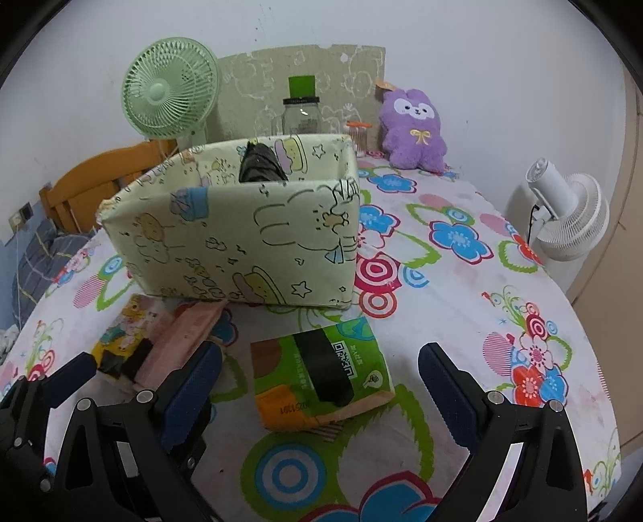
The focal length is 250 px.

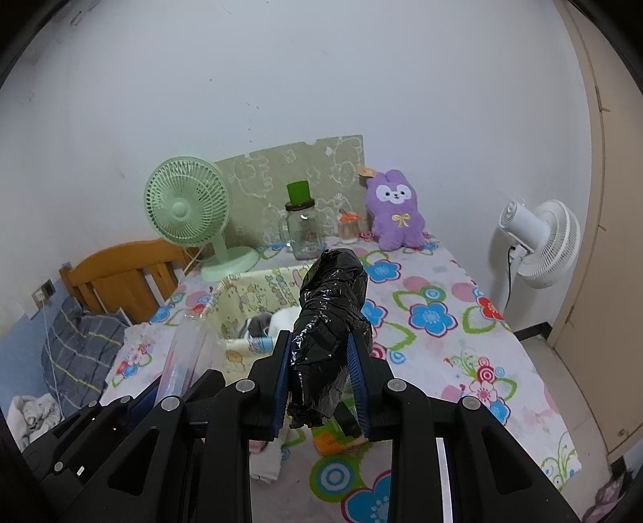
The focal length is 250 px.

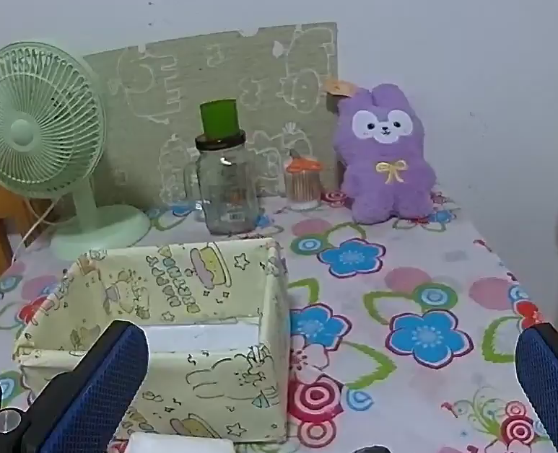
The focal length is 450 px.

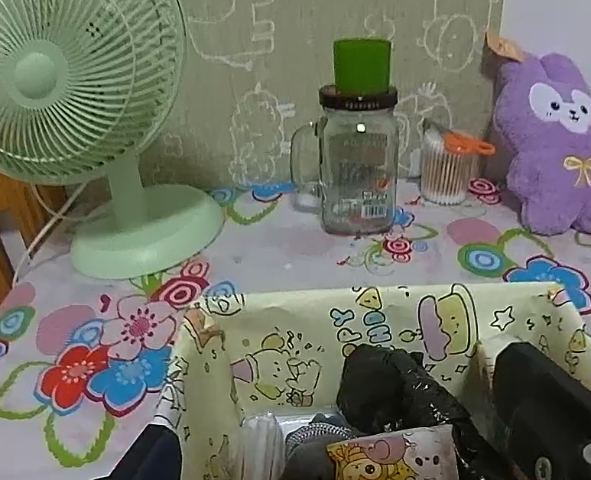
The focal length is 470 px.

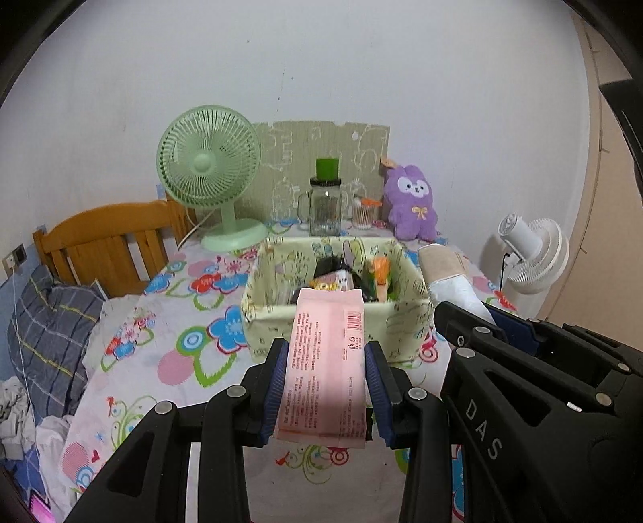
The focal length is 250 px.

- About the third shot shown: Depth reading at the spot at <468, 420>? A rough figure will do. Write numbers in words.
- Two hundred ninety-two millimetres
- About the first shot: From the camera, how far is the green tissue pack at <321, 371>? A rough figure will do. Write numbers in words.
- One hundred seventeen millimetres
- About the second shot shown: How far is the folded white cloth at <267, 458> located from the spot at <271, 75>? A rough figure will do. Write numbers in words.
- Seven hundred seventy-eight millimetres
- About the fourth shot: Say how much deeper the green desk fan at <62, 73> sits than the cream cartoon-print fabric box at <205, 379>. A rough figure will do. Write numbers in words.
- Seventy-five millimetres
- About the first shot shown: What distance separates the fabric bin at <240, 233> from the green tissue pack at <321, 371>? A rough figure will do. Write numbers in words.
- Eighty-eight millimetres
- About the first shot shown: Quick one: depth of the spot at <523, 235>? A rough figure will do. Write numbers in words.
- Six hundred fifty-three millimetres
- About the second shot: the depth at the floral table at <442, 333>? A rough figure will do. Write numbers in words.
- Three hundred twenty-nine millimetres
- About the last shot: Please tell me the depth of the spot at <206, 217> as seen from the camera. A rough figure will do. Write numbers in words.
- Six hundred forty-five millimetres
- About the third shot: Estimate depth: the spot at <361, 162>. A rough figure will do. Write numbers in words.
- Six hundred fifteen millimetres
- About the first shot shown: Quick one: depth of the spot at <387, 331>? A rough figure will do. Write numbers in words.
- One hundred sixty-six millimetres
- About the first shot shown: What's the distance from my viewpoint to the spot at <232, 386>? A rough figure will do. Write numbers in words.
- One hundred thirty-seven millimetres
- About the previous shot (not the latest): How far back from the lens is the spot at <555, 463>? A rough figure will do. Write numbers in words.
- Sixty-two millimetres
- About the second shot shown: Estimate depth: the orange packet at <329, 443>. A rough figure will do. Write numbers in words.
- Two hundred four millimetres
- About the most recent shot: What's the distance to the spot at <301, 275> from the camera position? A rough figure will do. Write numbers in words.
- Three hundred sixty-six millimetres
